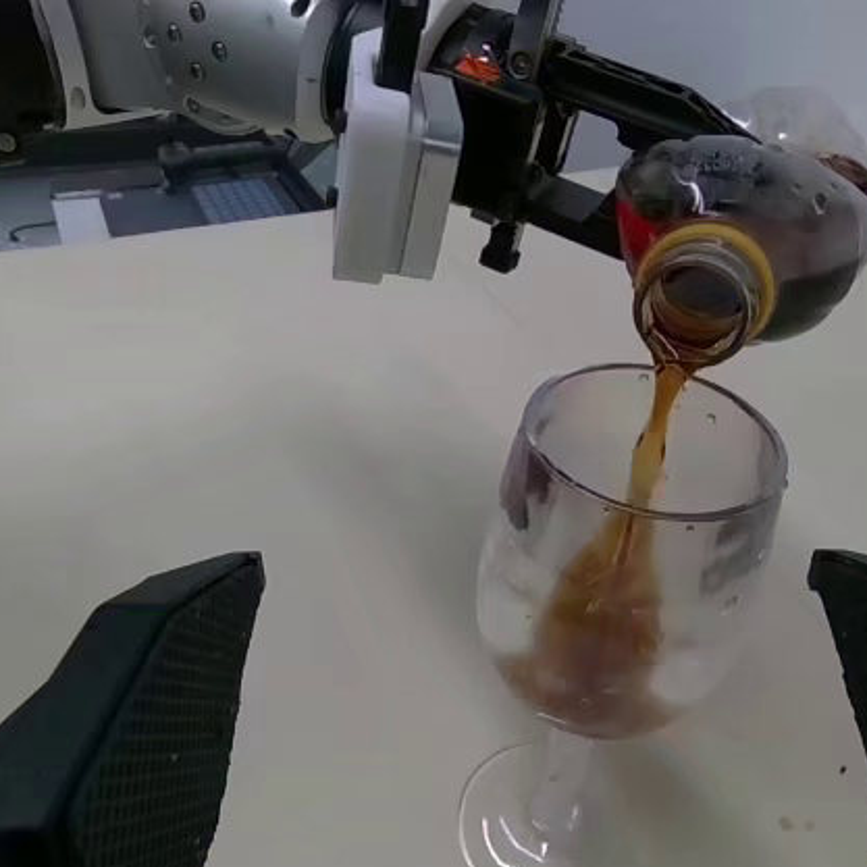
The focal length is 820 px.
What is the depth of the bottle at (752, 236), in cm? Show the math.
Physical size ~ 4.9 cm
Edges: (731, 136), (774, 339)
Size in pixels = sqrt((774 - 731)**2 + (339 - 136)**2) = 208 px
Depth = focal length * physical size / size in pixels = 820 * 4.9 / 208 = 19.3 cm
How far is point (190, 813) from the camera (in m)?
0.077
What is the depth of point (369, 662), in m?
0.340
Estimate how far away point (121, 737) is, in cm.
6.4
